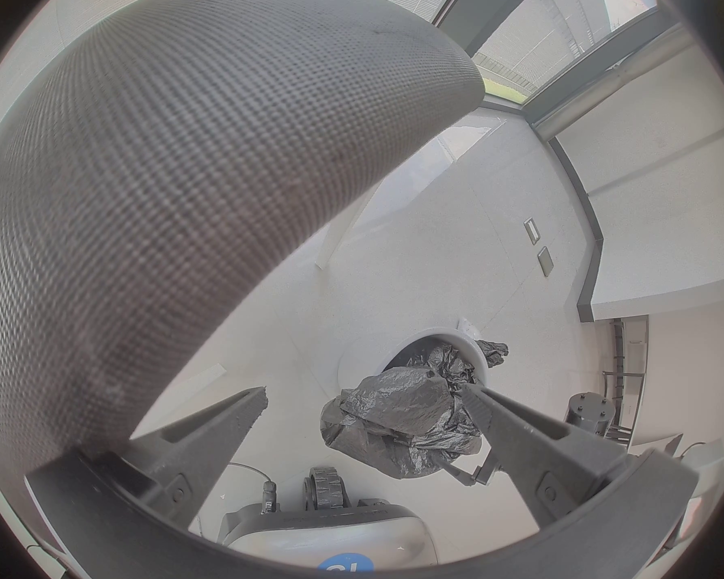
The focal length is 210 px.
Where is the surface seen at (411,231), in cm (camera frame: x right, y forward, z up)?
(14.1, 58.4, 16.7)

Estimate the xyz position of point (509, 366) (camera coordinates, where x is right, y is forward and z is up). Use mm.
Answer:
(548, 658, -288)

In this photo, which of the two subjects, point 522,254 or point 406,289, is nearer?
point 406,289

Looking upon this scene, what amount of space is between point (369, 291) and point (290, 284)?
0.19 metres

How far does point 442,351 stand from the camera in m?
0.30

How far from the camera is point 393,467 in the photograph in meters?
0.24

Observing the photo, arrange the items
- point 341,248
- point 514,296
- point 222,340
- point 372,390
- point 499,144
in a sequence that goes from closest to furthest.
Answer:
point 372,390 < point 222,340 < point 341,248 < point 514,296 < point 499,144

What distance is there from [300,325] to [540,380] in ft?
3.41

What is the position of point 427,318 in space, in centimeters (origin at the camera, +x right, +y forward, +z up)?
(17.8, 56.1, -8.0)

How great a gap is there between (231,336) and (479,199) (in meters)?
0.93

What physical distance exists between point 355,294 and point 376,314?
2.86 inches

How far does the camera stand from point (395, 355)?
262 millimetres

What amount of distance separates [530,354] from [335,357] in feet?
2.64

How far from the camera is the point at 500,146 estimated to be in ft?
2.90

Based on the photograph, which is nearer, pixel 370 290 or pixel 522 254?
pixel 370 290

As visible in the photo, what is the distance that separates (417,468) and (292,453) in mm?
310

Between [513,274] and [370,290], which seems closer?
[370,290]

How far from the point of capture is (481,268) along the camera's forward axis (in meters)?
0.66

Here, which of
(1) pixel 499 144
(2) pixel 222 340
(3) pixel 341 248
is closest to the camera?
(2) pixel 222 340

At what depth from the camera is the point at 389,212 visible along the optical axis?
0.57 meters

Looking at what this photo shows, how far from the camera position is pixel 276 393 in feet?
1.36

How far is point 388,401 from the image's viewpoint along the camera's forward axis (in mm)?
187

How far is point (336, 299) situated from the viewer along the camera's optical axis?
487 mm
